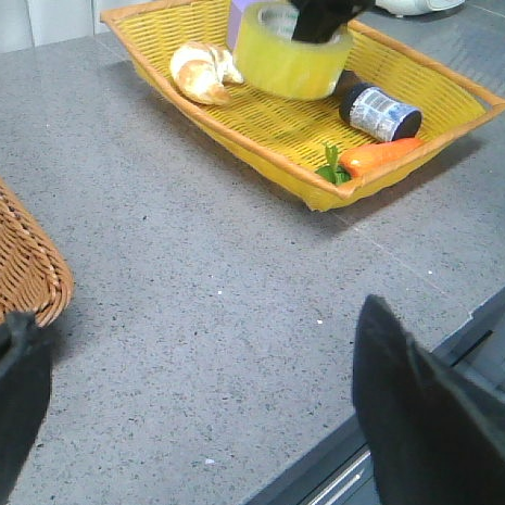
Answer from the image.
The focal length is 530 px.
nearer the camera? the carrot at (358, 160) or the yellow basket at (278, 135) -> The carrot
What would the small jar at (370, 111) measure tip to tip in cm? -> ~8.8 cm
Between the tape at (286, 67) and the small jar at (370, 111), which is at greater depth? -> The small jar
